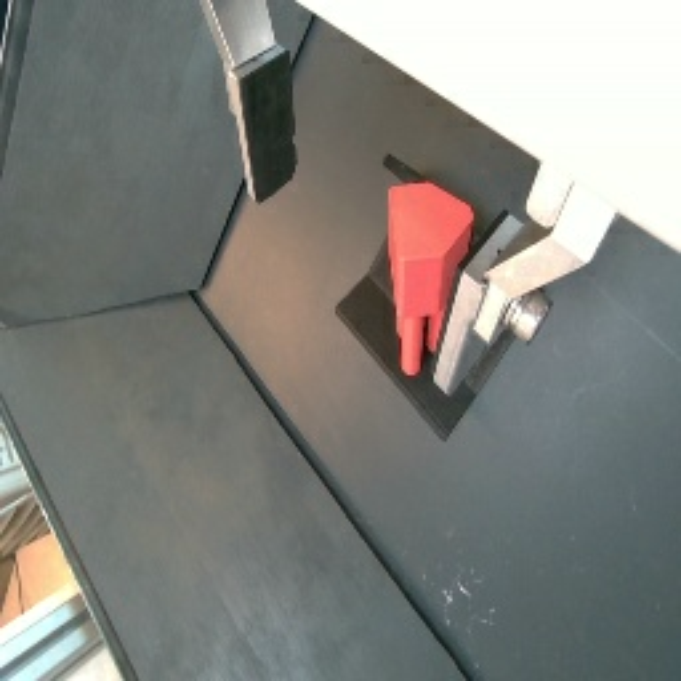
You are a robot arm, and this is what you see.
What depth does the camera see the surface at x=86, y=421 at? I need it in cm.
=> 41.9 cm.
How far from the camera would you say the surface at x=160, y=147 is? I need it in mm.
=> 400 mm.
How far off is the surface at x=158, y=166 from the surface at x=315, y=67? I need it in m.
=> 0.169 m.
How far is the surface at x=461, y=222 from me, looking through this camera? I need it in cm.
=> 25.0 cm.
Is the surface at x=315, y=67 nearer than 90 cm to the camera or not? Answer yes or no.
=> Yes.
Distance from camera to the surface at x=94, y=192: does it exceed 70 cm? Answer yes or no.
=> No.
